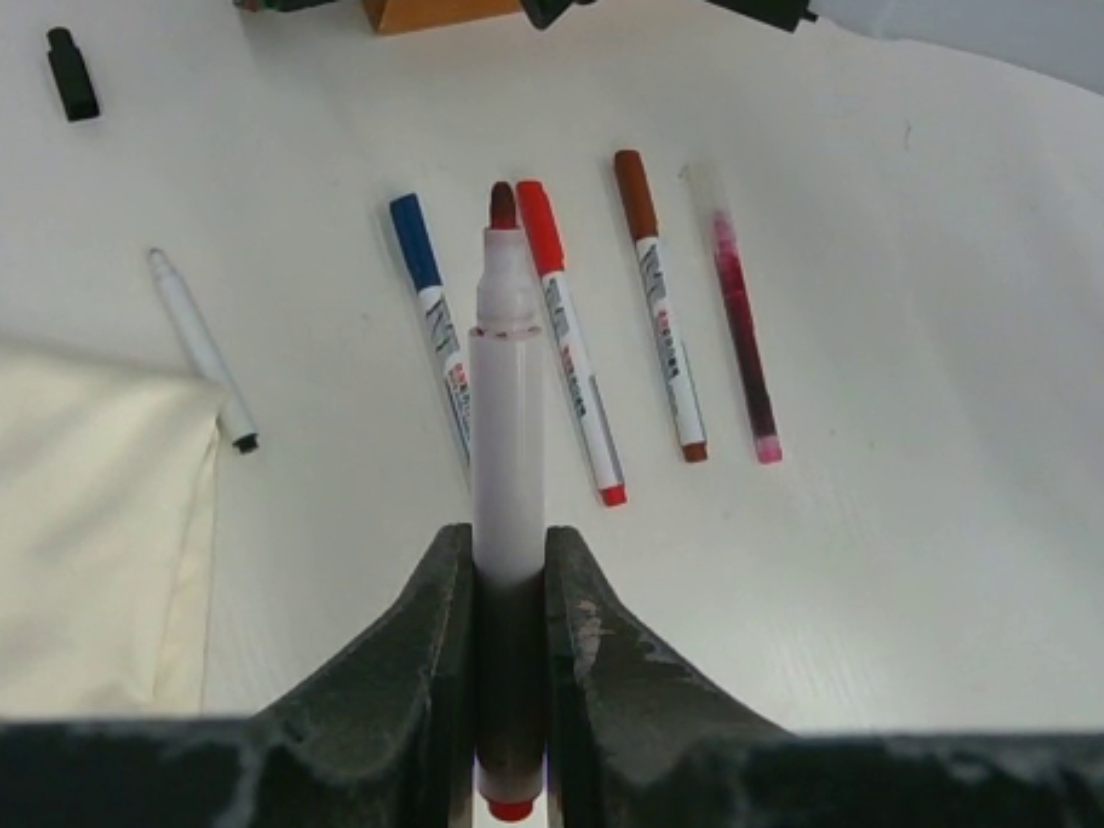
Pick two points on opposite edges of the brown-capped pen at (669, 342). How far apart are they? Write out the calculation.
Physical size ≈ 14.0 cm
Edge pixels: (625, 150), (697, 461)
Apparent size = √((697 − 625)² + (461 − 150)²) = 319 px
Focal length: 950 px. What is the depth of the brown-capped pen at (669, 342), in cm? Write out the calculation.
Distance from the camera = focal length × physical size ÷ apparent size = 950 × 14.0 ÷ 319 = 41.7 cm
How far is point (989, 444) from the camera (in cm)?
45.2
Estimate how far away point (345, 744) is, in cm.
7.0
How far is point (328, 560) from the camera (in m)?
0.347
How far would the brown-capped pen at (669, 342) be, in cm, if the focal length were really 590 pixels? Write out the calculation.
Distance from the camera = focal length × physical size ÷ apparent size = 590 × 14.0 ÷ 319 = 25.9 cm
